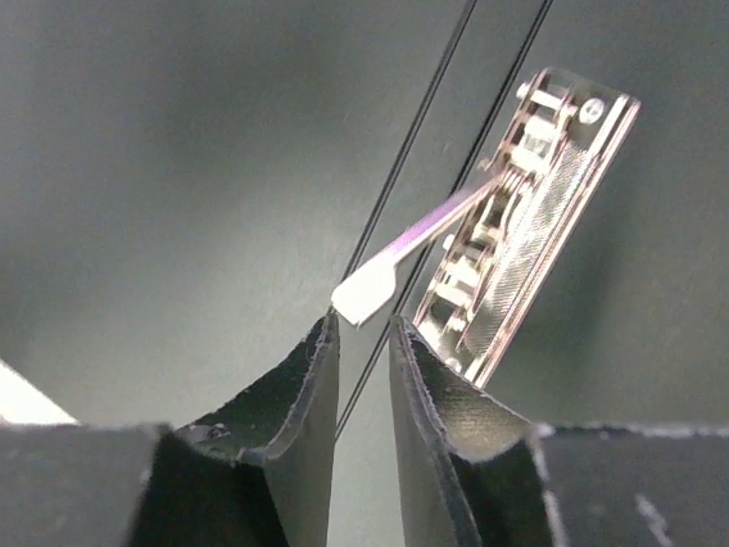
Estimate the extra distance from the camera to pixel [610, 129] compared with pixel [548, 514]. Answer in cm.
Approximately 11.4 centimeters
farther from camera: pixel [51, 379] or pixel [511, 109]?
Pixel [51, 379]
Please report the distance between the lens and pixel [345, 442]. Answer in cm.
Approximately 19.8 centimeters
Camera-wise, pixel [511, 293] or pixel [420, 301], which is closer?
Pixel [511, 293]
